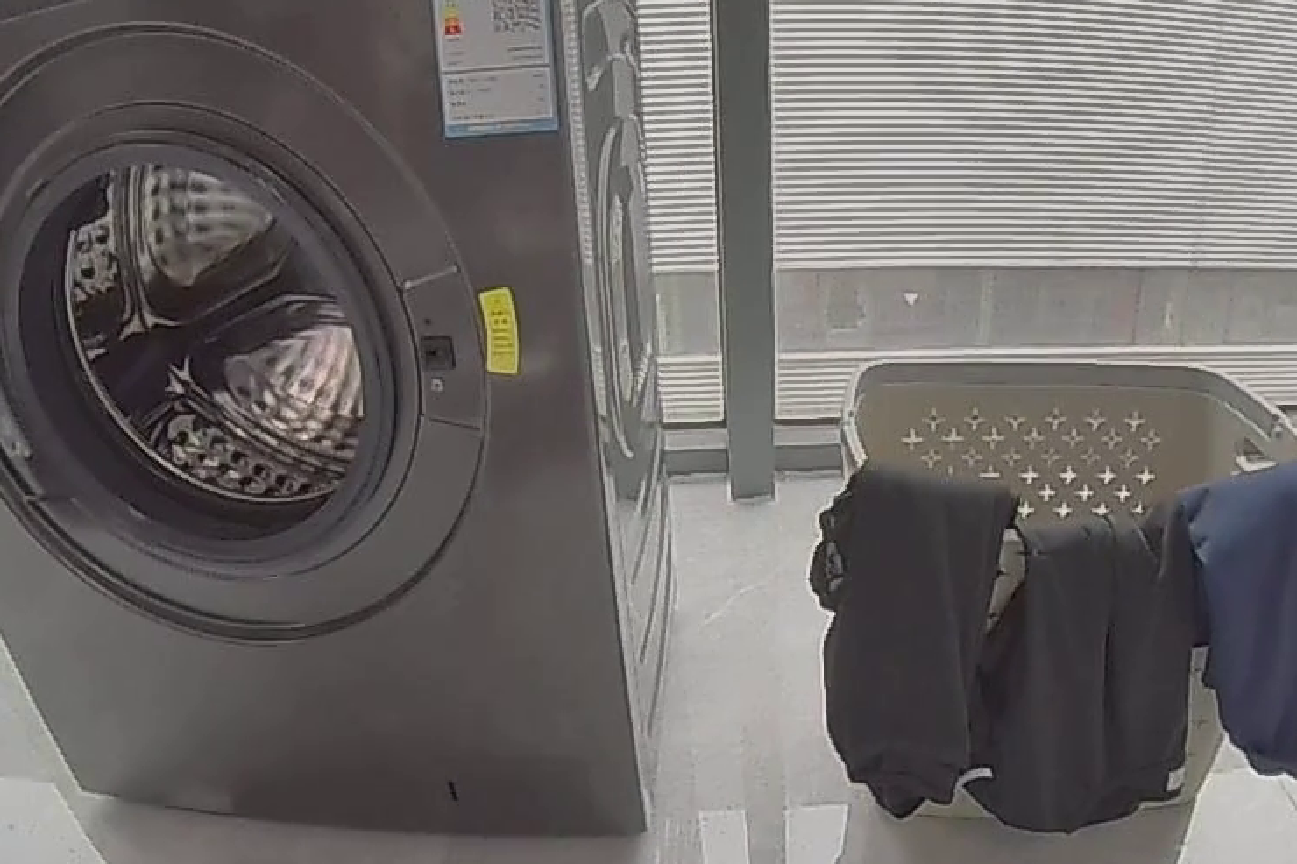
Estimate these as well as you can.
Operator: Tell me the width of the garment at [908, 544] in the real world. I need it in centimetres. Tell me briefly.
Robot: Edge to edge, the garment at [908, 544] spans 11.1 cm.
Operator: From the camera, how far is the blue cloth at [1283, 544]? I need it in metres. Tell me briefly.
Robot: Along the camera's viewing axis, the blue cloth at [1283, 544] is 0.597 m out.
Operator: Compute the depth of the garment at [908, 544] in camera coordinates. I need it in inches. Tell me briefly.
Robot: From where the picture was taken, the garment at [908, 544] is about 24.5 in away.
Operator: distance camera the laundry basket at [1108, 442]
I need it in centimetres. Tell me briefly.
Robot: The distance from the camera to the laundry basket at [1108, 442] is 86.9 cm.
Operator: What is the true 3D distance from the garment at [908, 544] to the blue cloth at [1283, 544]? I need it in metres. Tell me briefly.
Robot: The 3D distance between the garment at [908, 544] and the blue cloth at [1283, 544] comes to 0.277 m.
